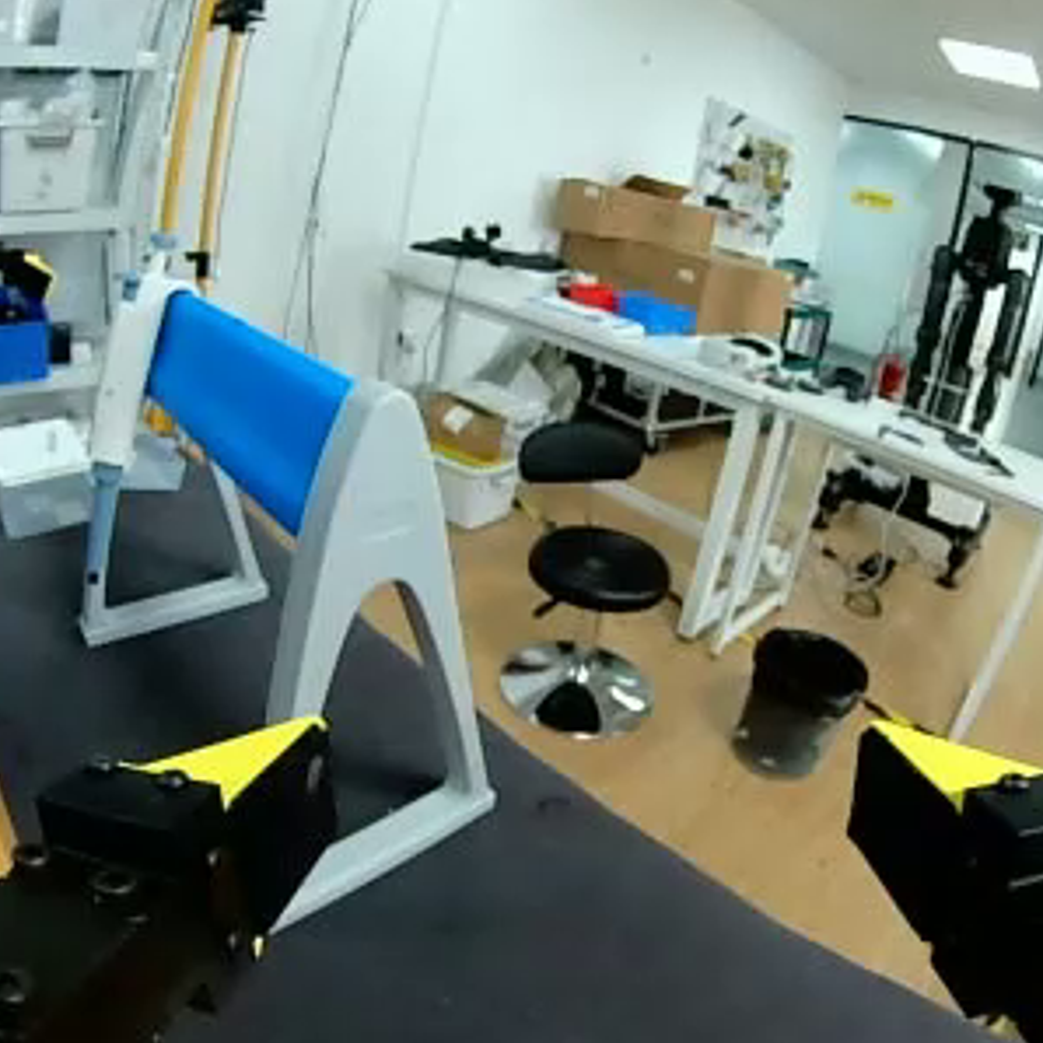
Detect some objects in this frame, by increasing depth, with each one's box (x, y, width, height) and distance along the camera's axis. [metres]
- black trash bin: [735, 630, 133, 147]; 1.635 m
- blue plastic bin: [616, 290, 80, 46]; 2.229 m
- white storage bin: [430, 452, 88, 76]; 2.346 m
- cardboard box: [556, 178, 158, 78]; 3.241 m
- cardboard box: [564, 234, 227, 106]; 3.261 m

